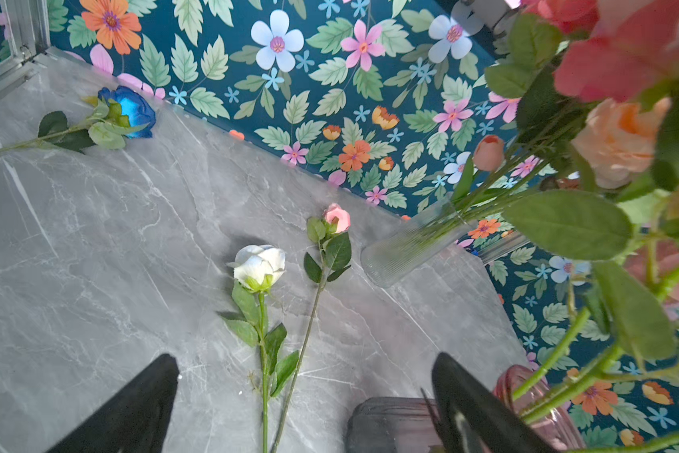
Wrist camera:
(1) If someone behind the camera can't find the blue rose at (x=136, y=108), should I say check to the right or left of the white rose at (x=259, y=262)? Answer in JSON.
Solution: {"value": "left"}
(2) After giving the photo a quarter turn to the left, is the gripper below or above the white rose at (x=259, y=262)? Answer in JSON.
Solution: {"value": "above"}
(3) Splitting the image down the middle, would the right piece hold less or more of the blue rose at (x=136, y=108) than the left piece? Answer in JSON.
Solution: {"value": "less"}
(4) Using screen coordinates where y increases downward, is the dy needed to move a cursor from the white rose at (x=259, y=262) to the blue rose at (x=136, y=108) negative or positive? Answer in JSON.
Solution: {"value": "negative"}
